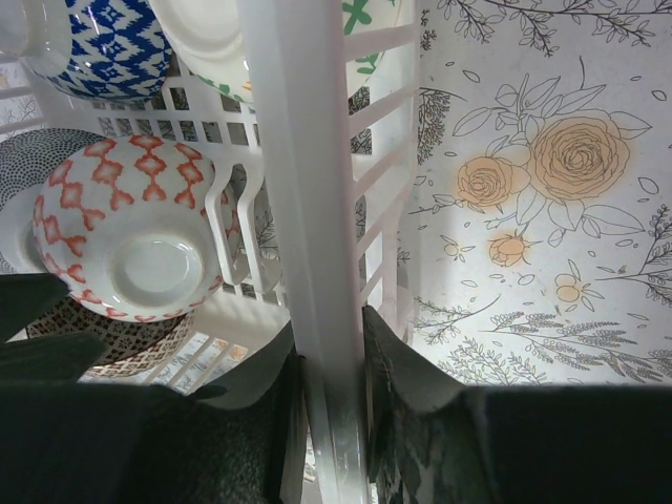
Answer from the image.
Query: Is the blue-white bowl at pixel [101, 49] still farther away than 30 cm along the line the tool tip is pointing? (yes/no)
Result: No
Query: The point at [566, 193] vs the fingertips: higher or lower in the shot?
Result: Higher
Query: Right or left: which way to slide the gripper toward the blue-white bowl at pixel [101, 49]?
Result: left
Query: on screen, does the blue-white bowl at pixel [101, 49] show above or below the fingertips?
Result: Above
